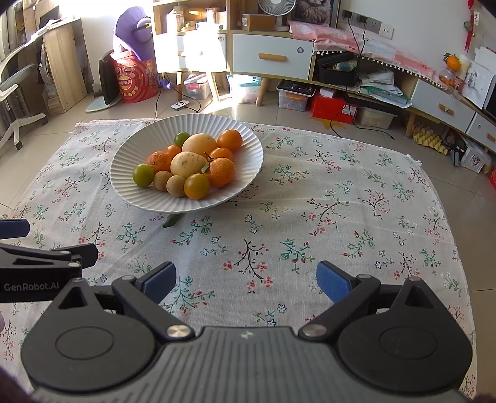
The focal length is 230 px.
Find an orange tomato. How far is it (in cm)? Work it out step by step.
Location: (223, 151)
Opposite edges: (211, 151), (232, 154)
Size in the image = √((232 − 211)² + (154 − 151)²) = 21 px
Real size ≈ 2.8 cm
Distance = focal length × real size / size in the image = 230 × 2.8 / 21 = 30.7 cm
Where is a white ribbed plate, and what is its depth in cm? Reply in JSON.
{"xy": [157, 136], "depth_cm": 33.9}
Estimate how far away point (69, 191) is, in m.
0.30
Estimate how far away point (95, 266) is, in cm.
23.0
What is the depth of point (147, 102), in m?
1.16
